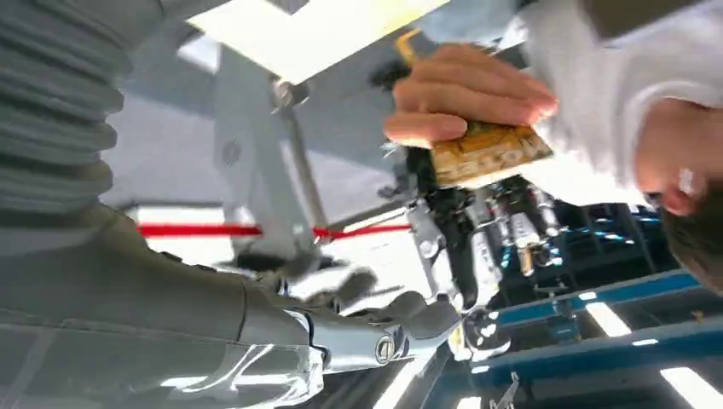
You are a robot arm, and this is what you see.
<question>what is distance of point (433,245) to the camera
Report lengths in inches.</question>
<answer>68.3</answer>
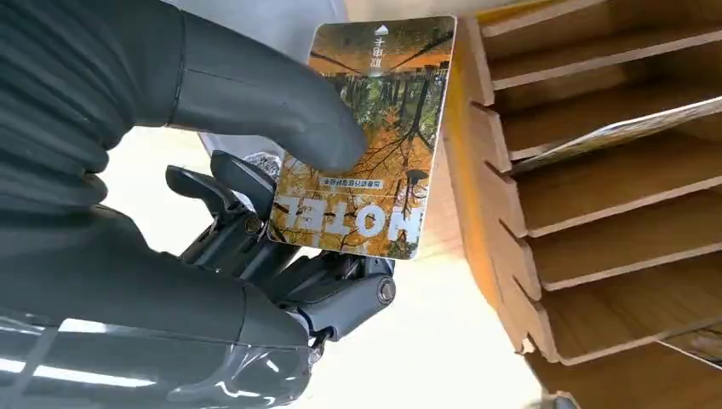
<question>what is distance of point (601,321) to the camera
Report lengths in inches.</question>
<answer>6.2</answer>
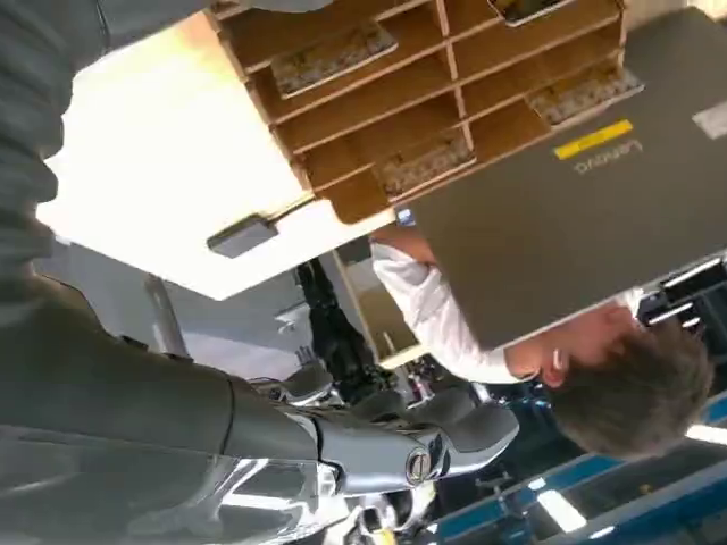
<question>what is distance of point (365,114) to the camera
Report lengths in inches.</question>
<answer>11.0</answer>
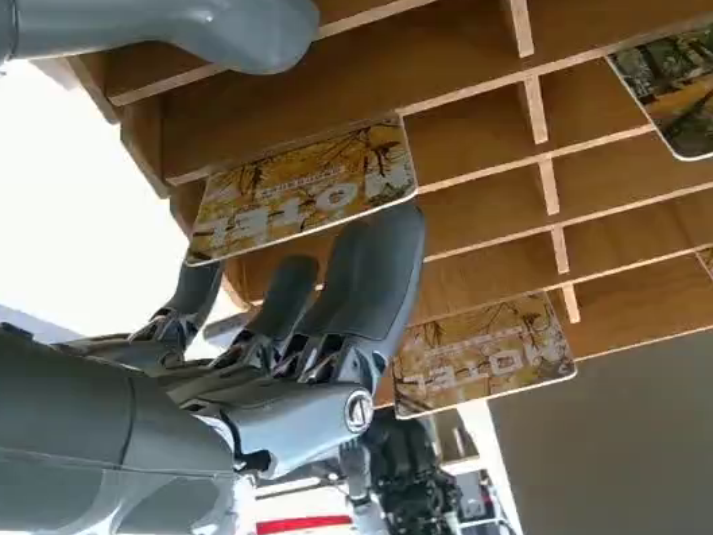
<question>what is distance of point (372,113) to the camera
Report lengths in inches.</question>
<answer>6.0</answer>
